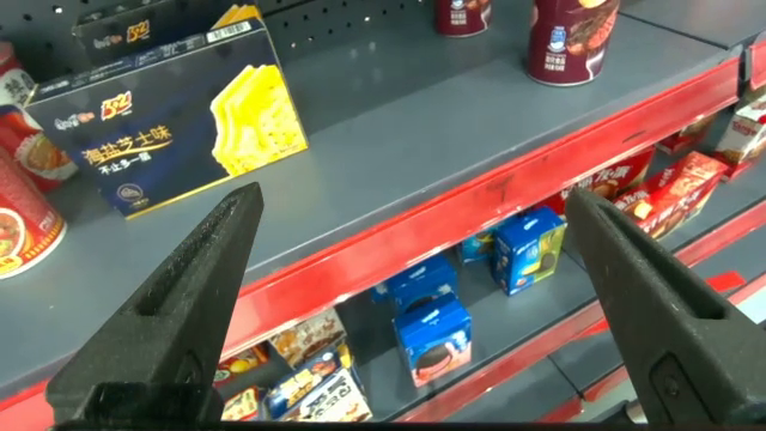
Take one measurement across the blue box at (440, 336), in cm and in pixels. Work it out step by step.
Real size ≈ 10.0 cm
Edge pixels: (403, 353), (471, 322)
Size in pixels = √((471 - 403)² + (353 - 322)²) = 75 px
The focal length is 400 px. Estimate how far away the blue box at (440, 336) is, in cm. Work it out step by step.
Distance = focal length × real size / size in pixels = 400 × 10.0 / 75 = 53.3 cm
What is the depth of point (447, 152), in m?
0.315
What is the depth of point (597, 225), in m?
0.106
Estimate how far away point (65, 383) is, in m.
0.064
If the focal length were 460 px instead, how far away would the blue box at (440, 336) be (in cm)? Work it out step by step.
Distance = focal length × real size / size in pixels = 460 × 10.0 / 75 = 61.3 cm
